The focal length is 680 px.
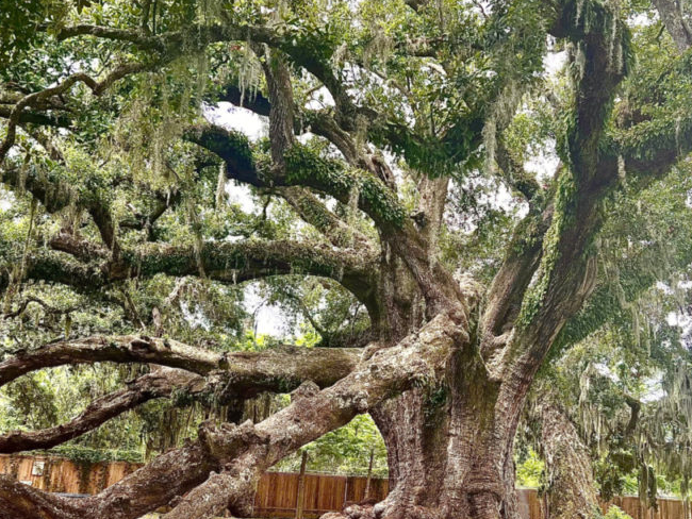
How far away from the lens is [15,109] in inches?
265

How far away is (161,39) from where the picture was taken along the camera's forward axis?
259 inches

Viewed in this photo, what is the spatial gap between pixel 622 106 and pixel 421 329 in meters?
4.06

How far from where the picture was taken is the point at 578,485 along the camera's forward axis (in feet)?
38.2

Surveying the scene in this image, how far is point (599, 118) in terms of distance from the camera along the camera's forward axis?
7459mm

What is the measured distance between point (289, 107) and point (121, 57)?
204cm

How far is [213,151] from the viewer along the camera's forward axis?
31.2 feet

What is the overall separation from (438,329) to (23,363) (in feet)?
16.2

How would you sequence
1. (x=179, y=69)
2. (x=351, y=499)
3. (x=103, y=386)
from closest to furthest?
(x=179, y=69)
(x=103, y=386)
(x=351, y=499)

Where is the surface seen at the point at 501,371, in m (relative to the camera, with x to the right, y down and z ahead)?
(2.16, 1.55, 9.23)

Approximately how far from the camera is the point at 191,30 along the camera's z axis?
656cm

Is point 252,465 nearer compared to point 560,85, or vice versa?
point 252,465

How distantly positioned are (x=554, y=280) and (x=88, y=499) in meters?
5.81

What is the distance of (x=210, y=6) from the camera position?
5513 mm

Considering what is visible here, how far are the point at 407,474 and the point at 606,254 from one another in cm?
412

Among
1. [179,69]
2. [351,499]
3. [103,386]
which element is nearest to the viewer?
[179,69]

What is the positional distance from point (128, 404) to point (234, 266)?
229 centimetres

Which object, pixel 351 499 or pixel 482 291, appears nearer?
pixel 482 291

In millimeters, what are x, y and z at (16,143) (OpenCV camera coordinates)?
(-3821, -1366, 8309)

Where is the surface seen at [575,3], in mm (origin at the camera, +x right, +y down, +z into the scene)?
(2360, -2636, 6753)

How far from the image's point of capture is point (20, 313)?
10645 millimetres

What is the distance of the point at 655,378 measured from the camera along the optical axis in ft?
58.3
